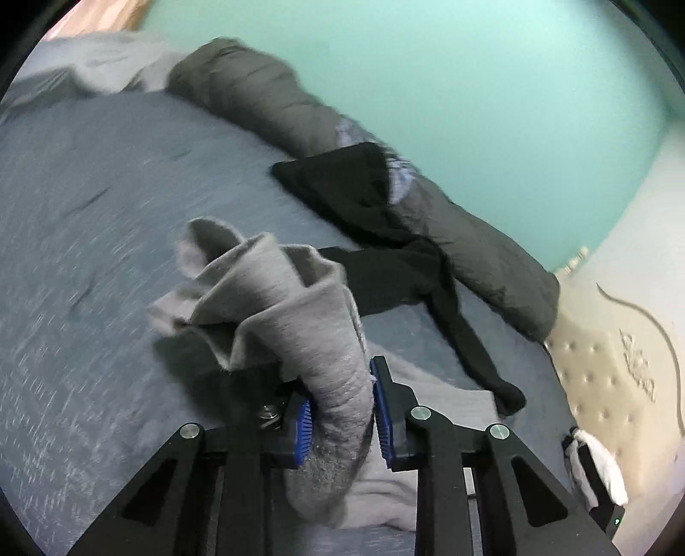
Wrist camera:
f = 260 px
Less than 180 mm from the camera: is that where point (370,267) is? Answer yes or no.
Answer: no
Taking point (376,372) as the closer one, how much farther is point (123,225), in millimeters? Number only.
Answer: 120
Roughly how much farther back than point (184,404) is point (236,173), in millimeters? Number only.
Answer: 297
Let me check the distance from point (518,451) to point (452,252). In millimeters, please. Number only.
Answer: 831
Report the depth value at point (518,451). In millimeters, please. Number only.
Answer: 51
What is the depth value of point (452,252), in millimeters? Number only.
Answer: 803
